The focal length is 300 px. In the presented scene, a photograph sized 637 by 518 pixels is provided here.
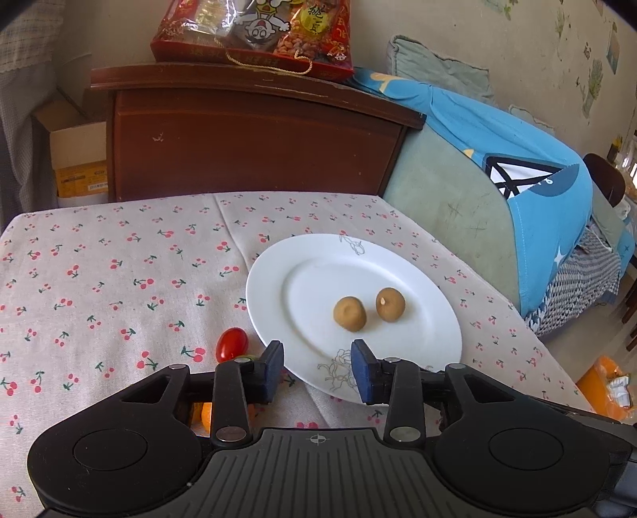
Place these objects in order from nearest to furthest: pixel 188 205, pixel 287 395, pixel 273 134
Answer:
pixel 287 395, pixel 188 205, pixel 273 134

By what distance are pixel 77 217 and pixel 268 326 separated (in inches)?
10.51

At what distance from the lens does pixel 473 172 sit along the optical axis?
36.0 cm

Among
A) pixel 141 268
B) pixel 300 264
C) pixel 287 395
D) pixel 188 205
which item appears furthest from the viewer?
pixel 188 205

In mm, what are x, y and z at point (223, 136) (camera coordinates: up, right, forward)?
(180, -123, 341)

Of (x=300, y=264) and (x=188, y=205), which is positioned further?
(x=188, y=205)

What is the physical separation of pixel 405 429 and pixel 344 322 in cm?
17.7

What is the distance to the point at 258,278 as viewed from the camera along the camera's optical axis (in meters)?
0.251

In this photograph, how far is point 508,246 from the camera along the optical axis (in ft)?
1.066

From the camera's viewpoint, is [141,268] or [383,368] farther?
[141,268]

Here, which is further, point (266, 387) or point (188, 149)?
point (188, 149)

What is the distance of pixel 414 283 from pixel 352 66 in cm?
46.4

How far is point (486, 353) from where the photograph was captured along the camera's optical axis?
0.270 meters

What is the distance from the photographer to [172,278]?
0.784ft

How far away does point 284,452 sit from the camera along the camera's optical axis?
0.180 feet

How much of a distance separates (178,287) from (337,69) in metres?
0.509

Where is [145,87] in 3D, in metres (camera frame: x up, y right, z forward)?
(0.215, -0.198, 0.246)

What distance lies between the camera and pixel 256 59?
1.444 ft

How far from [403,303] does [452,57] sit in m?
0.890

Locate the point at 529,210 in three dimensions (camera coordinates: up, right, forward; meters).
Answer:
(0.079, 0.256, 0.291)

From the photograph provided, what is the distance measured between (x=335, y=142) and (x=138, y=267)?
0.322 meters

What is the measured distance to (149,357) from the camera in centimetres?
17.7

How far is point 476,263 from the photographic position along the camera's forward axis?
0.373 metres
